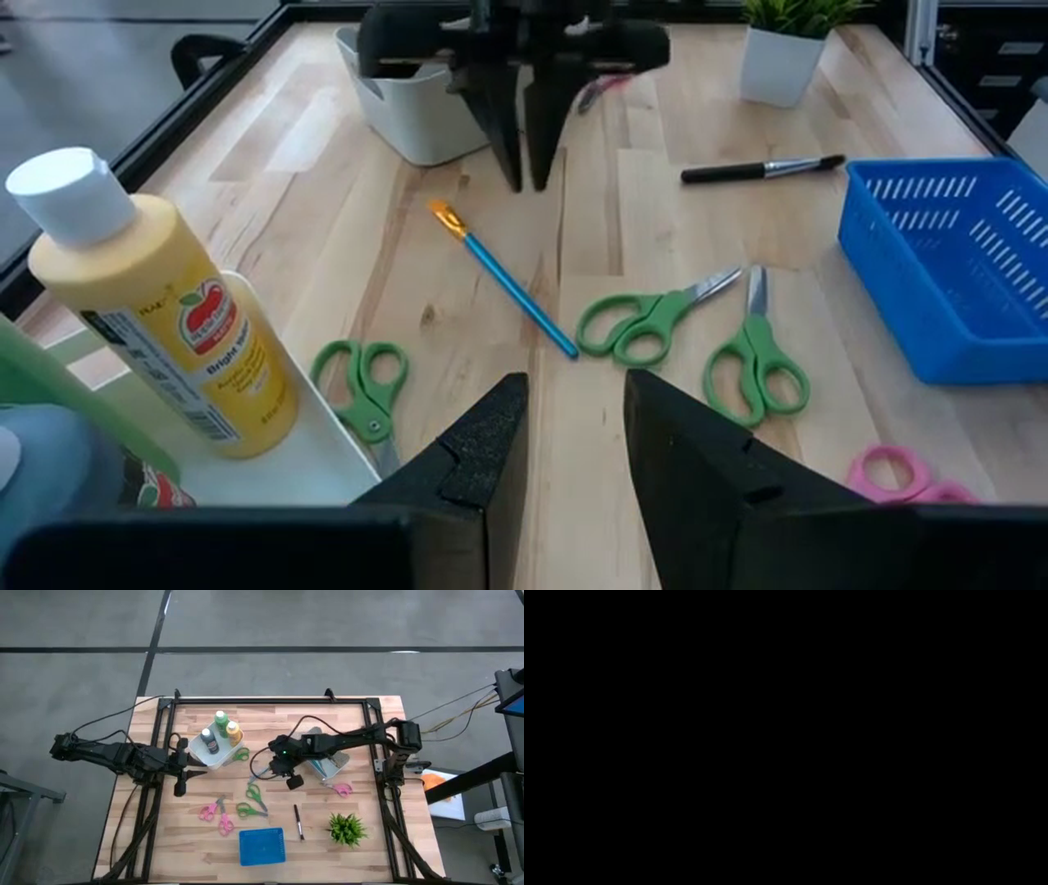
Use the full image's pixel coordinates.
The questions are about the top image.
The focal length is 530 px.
Taken left-right from the claw, the thin blue-handled brush located at (x=510, y=286) is located 0.023m to the left.
Along the tool axis, the thin blue-handled brush located at (x=510, y=286) sits beyond the tool tip by 0.239m.
